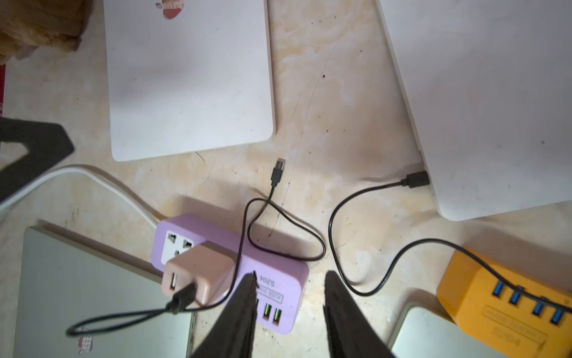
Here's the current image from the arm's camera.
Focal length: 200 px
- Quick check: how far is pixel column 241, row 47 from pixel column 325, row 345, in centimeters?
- approx 28.0 centimeters
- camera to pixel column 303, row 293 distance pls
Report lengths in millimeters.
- 181 millimeters from the camera.
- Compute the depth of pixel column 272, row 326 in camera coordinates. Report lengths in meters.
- 0.171 meters or so.
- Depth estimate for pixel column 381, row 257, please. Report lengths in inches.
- It's roughly 7.0 inches from the lens.
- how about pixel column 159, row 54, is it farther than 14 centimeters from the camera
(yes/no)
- yes
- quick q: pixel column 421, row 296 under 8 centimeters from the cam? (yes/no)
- no
